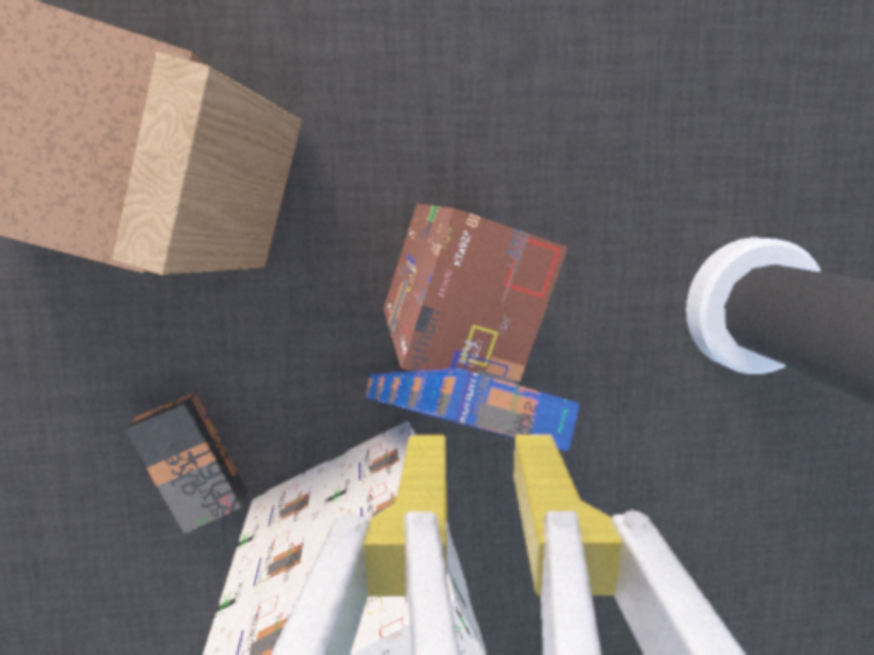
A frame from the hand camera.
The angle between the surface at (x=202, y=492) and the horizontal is 0°.
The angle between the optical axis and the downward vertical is 14°.
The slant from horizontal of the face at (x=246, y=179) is 74°.
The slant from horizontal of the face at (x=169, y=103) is 16°.
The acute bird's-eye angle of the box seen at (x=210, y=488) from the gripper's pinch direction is 68°.
